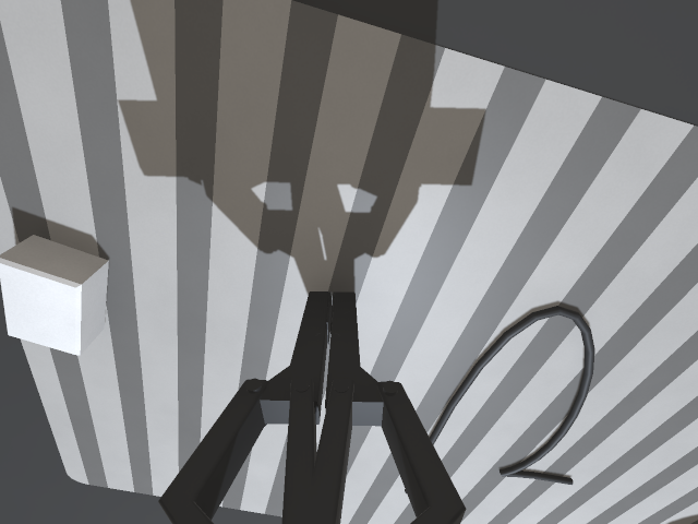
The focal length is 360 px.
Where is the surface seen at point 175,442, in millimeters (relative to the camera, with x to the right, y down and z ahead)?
(-112, 116, 231)

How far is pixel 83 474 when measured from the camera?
0.259m

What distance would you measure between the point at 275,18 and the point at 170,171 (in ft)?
0.212

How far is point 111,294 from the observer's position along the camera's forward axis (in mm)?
166

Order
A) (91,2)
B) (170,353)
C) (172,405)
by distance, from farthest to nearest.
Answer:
(172,405) > (170,353) > (91,2)

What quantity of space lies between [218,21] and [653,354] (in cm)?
22.6

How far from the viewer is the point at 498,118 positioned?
11.7cm

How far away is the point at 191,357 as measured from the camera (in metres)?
0.187

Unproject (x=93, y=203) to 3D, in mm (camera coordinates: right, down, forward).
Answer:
(-101, -23, 141)

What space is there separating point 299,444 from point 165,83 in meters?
0.118

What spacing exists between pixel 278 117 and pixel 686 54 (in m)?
0.125

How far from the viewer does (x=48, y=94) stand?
120 millimetres

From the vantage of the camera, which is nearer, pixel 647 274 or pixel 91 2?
pixel 91 2

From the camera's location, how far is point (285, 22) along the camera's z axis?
0.347ft

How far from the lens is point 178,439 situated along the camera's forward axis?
0.751ft

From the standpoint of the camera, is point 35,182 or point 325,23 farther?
point 35,182

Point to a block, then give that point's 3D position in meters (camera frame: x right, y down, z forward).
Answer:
(53, 294), at (-0.116, 0.013, 0.141)

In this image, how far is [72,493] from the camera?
0.912 ft
